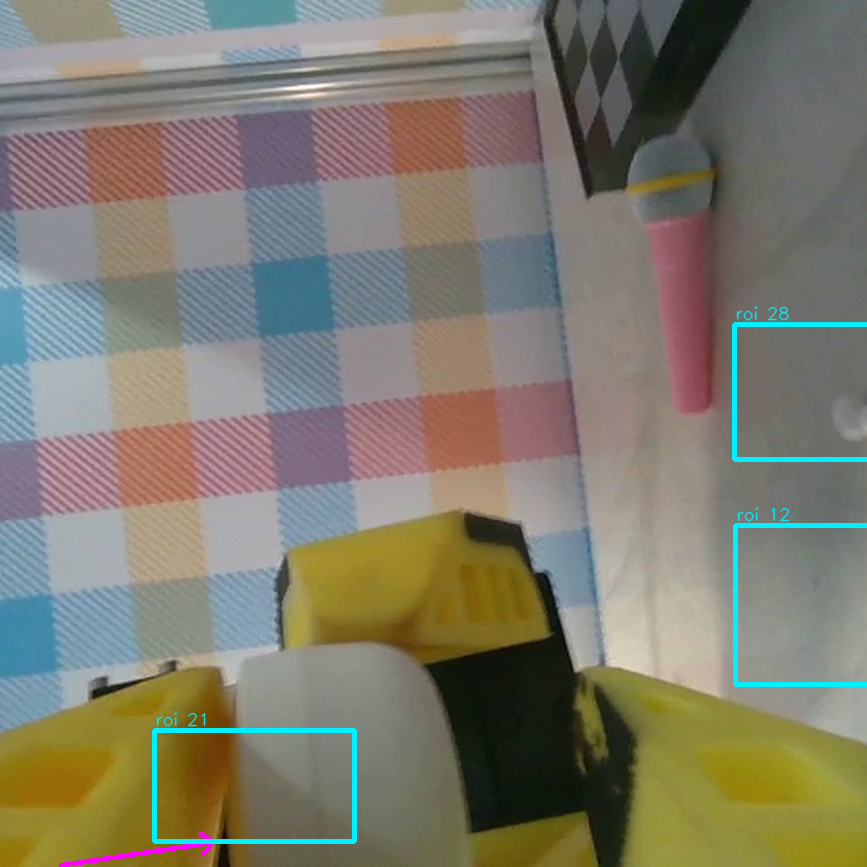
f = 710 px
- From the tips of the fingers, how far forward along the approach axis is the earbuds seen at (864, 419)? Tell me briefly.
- Looks like 228 mm.
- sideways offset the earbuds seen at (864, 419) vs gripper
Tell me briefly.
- About 216 mm right, I think.
